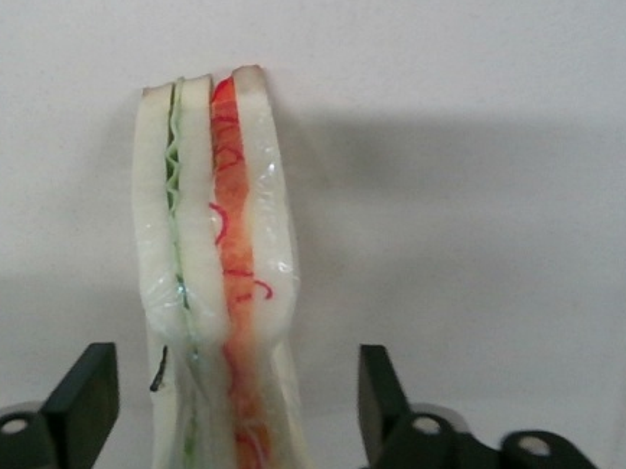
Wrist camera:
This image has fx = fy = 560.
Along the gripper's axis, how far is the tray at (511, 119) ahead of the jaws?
6.3 cm.

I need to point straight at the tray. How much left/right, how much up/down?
Right 10.1 cm / up 6.8 cm.

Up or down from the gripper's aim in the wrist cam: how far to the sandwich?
Up 3.1 cm.

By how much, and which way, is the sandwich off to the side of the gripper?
Left 0.7 cm.

